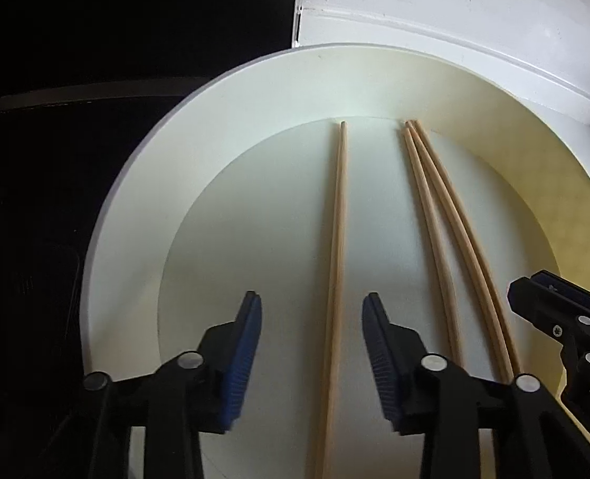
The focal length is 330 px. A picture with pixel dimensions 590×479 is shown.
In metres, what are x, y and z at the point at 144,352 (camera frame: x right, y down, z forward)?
(-0.070, 0.053, 0.134)

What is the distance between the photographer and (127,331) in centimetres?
12.3

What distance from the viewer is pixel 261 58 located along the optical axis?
0.153 metres

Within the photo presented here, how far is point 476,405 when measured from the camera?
60 mm

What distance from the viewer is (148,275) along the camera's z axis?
14.8 centimetres

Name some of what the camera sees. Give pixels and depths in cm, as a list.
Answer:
- single stick (336, 289): 16.4 cm

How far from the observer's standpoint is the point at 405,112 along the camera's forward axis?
0.206m

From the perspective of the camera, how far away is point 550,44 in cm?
22.4

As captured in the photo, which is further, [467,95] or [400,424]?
[467,95]

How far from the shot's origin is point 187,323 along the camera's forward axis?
6.09 inches

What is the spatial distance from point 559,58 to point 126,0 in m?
0.440

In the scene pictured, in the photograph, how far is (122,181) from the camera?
0.120 m

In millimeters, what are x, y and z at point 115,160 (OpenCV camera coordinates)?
(-141, -59, 220)

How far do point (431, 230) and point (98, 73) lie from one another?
1.000 feet

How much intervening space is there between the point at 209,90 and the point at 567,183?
0.758 ft

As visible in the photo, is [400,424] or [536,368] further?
[536,368]

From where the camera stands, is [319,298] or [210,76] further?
[210,76]

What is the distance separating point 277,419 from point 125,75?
28.8 cm
